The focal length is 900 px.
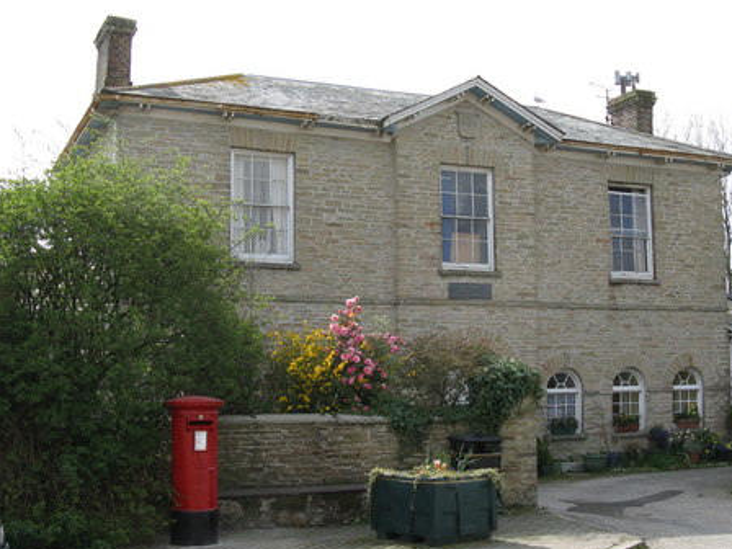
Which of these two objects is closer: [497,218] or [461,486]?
[461,486]

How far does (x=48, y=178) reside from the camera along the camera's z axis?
10.4 metres

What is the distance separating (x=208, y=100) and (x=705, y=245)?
39.4 feet

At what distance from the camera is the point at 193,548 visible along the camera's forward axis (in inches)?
393

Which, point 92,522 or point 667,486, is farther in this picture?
point 667,486

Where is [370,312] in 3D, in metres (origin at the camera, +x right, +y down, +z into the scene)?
(0.08, 0.74, 17.29)

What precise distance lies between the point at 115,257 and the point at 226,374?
1942mm

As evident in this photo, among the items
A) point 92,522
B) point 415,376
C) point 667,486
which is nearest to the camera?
point 92,522

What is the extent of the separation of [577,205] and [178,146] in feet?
28.3

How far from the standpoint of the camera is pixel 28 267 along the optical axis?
9.90 metres

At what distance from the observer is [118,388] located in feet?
32.3

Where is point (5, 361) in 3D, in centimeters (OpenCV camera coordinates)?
(-375, 91, 958)

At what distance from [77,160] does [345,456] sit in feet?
16.1

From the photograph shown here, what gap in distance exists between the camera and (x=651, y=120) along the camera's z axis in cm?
2372

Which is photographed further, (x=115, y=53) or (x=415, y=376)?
(x=115, y=53)

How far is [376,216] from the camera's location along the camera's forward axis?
17.7m

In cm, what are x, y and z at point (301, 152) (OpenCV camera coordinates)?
(-121, -230, 1723)

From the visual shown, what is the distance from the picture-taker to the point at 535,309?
60.4ft

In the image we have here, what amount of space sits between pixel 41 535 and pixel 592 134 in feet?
50.8

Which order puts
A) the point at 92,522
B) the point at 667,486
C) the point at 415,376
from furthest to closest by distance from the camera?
the point at 667,486 > the point at 415,376 > the point at 92,522

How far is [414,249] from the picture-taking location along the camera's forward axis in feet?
57.9

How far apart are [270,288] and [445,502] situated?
728cm

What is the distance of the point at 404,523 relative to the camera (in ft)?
34.1
